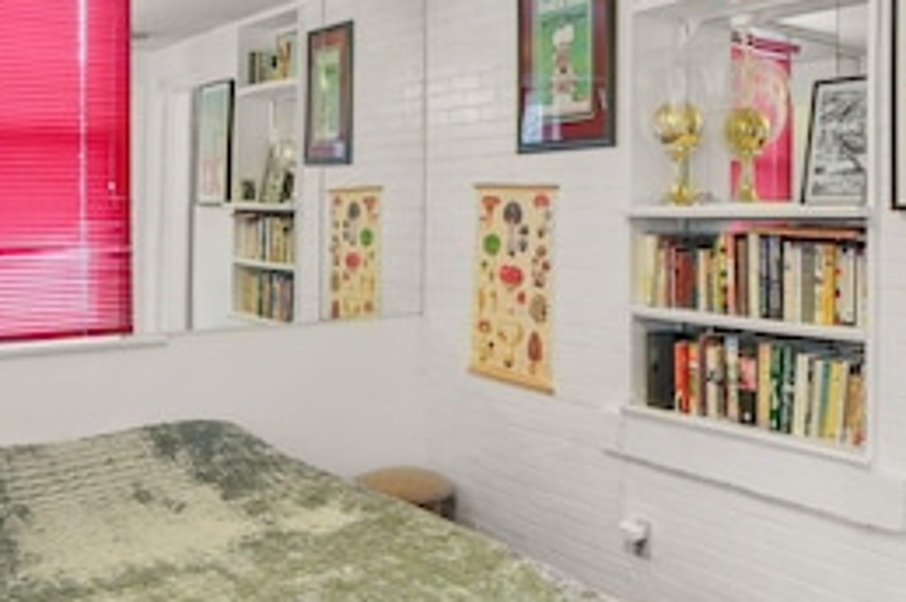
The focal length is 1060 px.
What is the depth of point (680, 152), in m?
3.385
